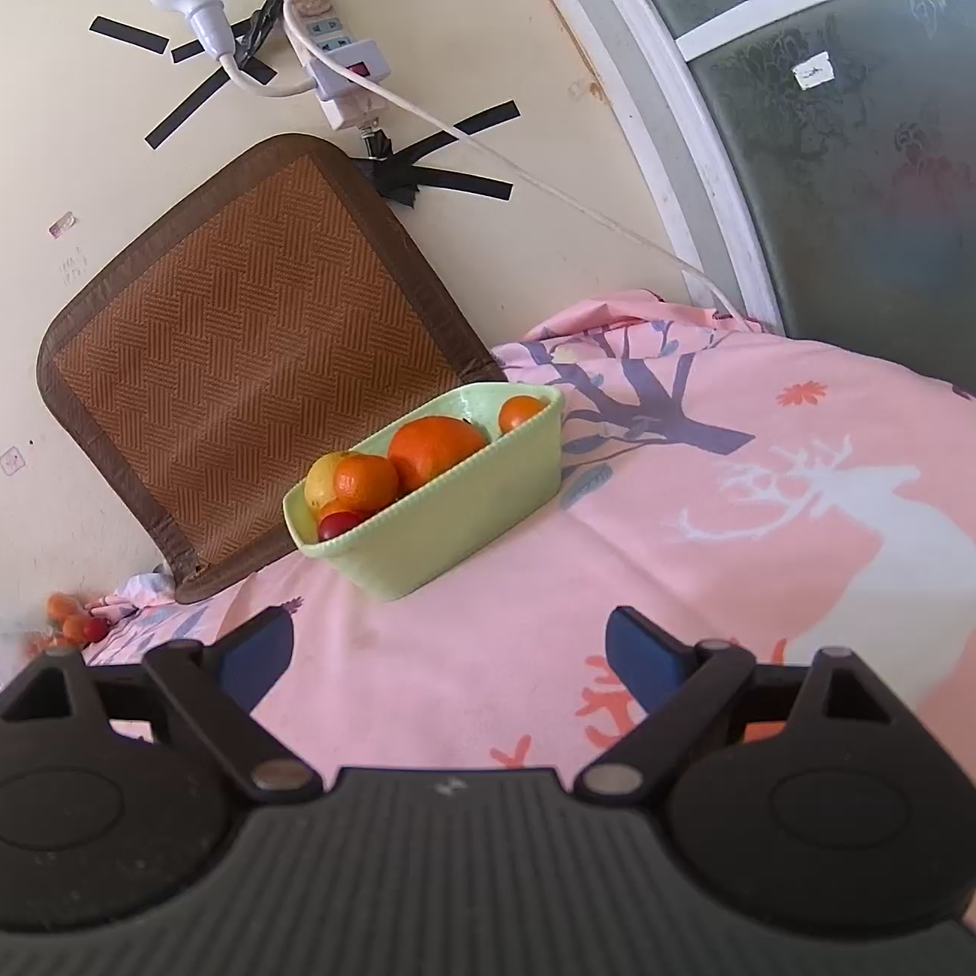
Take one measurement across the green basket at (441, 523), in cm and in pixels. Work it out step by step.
Real size ≈ 14.8 cm
Edges: (320, 558), (562, 407)
Size in the image = √((562 - 320)² + (558 - 407)²) = 285 px
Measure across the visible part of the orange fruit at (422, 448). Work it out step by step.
Real size ≈ 5.0 cm
Edges: (395, 466), (465, 422)
Size in the image = √((465 - 395)² + (466 - 422)²) = 83 px
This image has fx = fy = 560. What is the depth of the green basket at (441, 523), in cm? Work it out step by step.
Depth = focal length × real size / size in the image = 560 × 14.8 / 285 = 29.1 cm
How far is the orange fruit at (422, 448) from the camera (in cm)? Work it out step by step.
Depth = focal length × real size / size in the image = 560 × 5.0 / 83 = 33.7 cm
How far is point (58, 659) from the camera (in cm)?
7.4
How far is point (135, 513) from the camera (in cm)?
51.6
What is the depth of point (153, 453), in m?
0.497
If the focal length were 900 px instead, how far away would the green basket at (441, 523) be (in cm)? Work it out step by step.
Depth = focal length × real size / size in the image = 900 × 14.8 / 285 = 46.7 cm
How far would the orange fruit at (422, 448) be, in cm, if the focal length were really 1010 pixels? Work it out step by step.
Depth = focal length × real size / size in the image = 1010 × 5.0 / 83 = 60.8 cm
